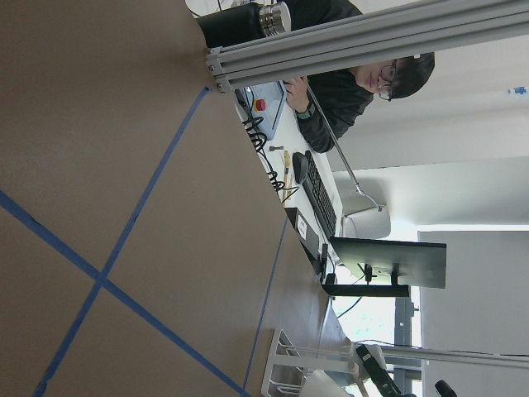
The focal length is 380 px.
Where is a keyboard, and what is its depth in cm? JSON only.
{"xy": [312, 185], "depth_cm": 141.4}
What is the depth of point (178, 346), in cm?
51.5
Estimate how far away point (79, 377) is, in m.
0.375
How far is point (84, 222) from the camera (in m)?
0.390
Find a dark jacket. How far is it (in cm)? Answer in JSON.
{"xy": [342, 99], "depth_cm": 144.1}
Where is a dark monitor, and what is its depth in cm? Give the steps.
Location: (417, 264)
Endpoints: (341, 259), (446, 266)
Apparent size = sqrt((446 - 341)^2 + (266 - 259)^2) = 105 px
Actual size: about 31.2 cm
Depth = focal length * actual size / apparent size = 380 * 31.2 / 105 = 112.9 cm
